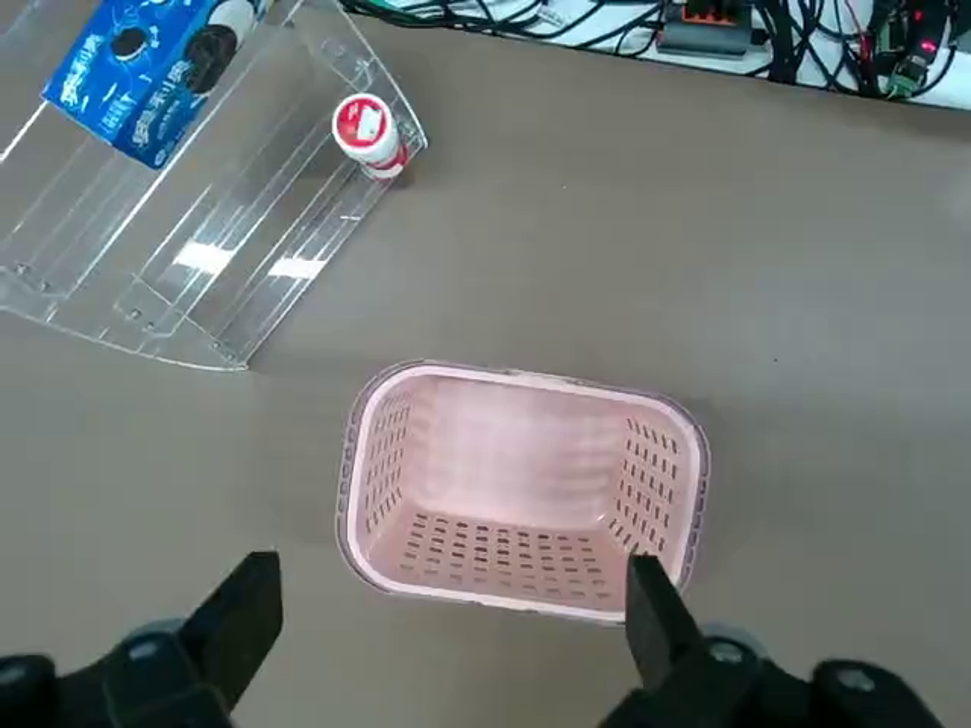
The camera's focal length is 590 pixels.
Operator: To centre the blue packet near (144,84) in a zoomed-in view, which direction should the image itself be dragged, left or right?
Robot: right
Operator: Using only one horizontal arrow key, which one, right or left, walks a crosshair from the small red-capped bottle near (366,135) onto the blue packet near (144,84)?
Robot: left
